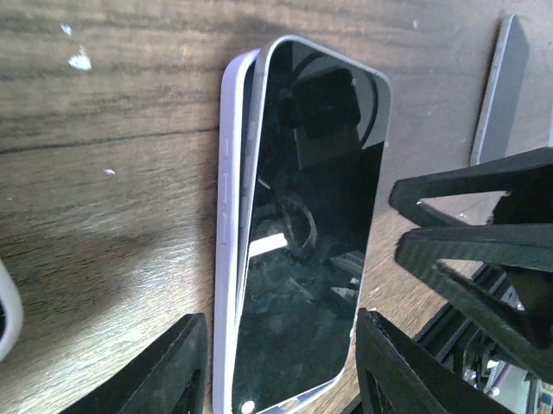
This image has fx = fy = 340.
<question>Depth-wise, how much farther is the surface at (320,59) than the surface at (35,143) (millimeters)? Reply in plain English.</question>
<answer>Compared with the surface at (35,143), the surface at (320,59) is farther from the lens by 40 millimeters.</answer>
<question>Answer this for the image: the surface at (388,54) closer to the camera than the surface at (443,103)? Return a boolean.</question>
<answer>True</answer>
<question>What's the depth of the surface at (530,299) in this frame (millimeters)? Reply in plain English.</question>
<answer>The surface at (530,299) appears at a camera distance of 159 millimeters.</answer>
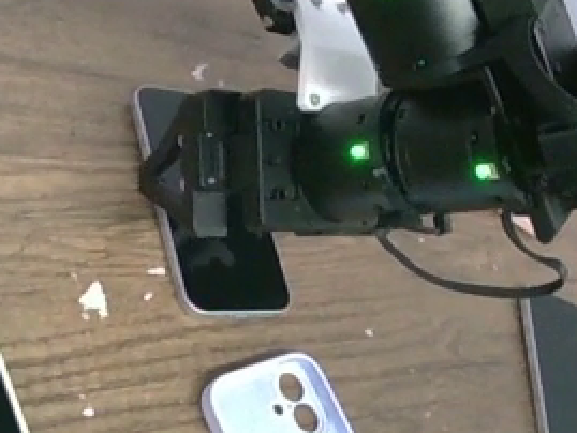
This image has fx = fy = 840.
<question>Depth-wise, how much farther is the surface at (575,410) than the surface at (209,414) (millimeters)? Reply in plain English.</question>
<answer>Compared with the surface at (209,414), the surface at (575,410) is farther from the lens by 169 millimeters.</answer>
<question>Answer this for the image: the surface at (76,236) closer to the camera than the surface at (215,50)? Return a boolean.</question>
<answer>True</answer>
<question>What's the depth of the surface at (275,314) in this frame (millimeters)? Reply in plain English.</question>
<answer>The surface at (275,314) appears at a camera distance of 467 millimeters.</answer>
